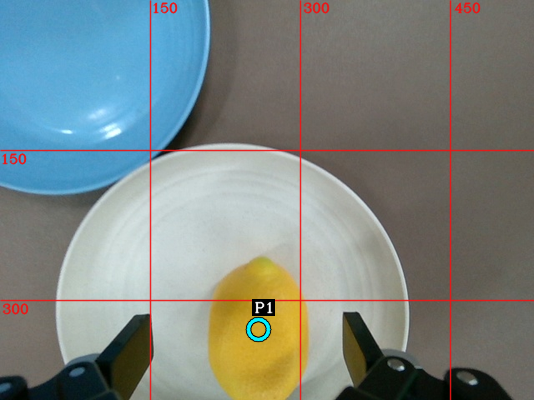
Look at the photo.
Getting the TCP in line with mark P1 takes 0 centimeters right and 2 centimeters down.
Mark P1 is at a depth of 19 centimeters.
